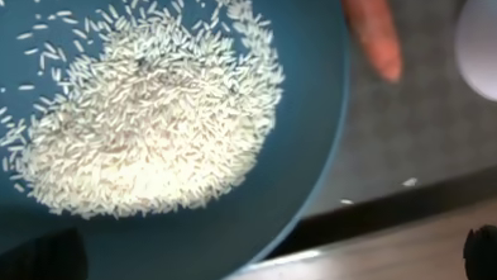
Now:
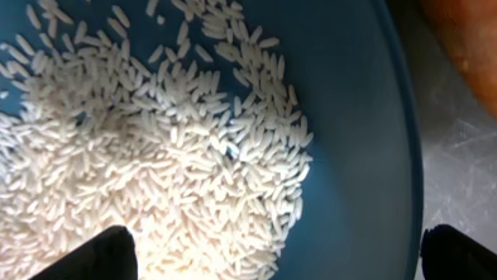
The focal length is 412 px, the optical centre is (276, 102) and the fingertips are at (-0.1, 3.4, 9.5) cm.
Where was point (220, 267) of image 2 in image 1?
[220, 161]
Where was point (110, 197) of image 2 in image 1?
[159, 108]
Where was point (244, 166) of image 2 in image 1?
[241, 96]
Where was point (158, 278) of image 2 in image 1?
[182, 165]
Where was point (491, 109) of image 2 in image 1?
[375, 62]
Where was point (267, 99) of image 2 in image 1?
[259, 55]
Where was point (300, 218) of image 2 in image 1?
[273, 127]
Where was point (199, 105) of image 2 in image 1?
[218, 57]
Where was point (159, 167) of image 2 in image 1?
[192, 92]
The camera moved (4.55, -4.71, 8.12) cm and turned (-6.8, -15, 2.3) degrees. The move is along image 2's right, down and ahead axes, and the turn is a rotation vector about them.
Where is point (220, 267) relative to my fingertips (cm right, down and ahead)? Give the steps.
In image 1: (220, 161)
Lens distortion: small
Without the rotation = (220, 161) rotated by (6.8, 15, -2.3) degrees = (330, 111)
Disparity in y = 111 - 267 = -156 px
Pixels from centre = 111 - 102 = 9 px
Depth = (focal length × move down - pixels from centre × move ahead) / disparity = (412 × (-4.71) - 9 × 8.12) / (-156) = (-1940.52 - 73.08) / (-156) = -2013.6 / (-156) = 12.9 cm
Right of the camera = (x - centre x) × depth / focal length = (220 - 276) × 12.9 / 412 = -1.8 cm
Down from the camera = (y - centre y) × depth / focal length = (267 - 102) × 12.9 / 412 = 5.2 cm
Offset = (right, down, depth) - fingertips = (-1.8, 5.2, 12.9) - (-0.1, 3.4, 9.5) = (-1.7, 1.8, 3.4) cm
Between the fingers? no
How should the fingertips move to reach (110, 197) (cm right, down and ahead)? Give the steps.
In image 1: (159, 108)
Lens distortion: small
Without the rotation = (159, 108) rotated by (6.8, 15, -2.3) degrees = (269, 62)
Disparity in x = 269 - 110 = 159 px
Pixels from centre = 269 - 276 = -7 px
Depth = (focal length × move right - pixels from centre × move ahead) / disparity = (412 × 4.55 - (-7) × 8.12) / 159 = (1874.6 - (-56.84)) / 159 = 1931.44 / 159 = 12.1 cm
Right of the camera = (x - centre x) × depth / focal length = (110 - 276) × 12.1 / 412 = -4.9 cm
Down from the camera = (y - centre y) × depth / focal length = (197 - 102) × 12.1 / 412 = 2.8 cm
Offset = (right, down, depth) - fingertips = (-4.9, 2.8, 12.1) - (-0.1, 3.4, 9.5) = (-4.8, -0.6, 2.6) cm
Between the fingers? no
